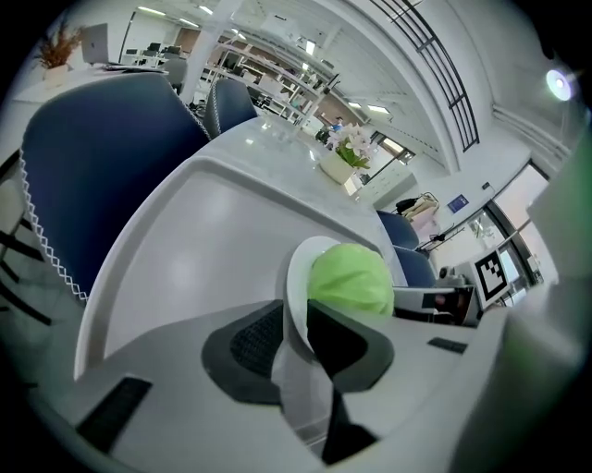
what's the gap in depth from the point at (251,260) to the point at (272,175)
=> 133mm
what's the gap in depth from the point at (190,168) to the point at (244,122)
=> 231mm
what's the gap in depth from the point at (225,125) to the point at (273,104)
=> 3722mm
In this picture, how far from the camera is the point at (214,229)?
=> 131mm
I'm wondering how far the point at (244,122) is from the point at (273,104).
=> 5784mm
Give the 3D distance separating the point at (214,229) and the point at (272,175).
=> 184mm
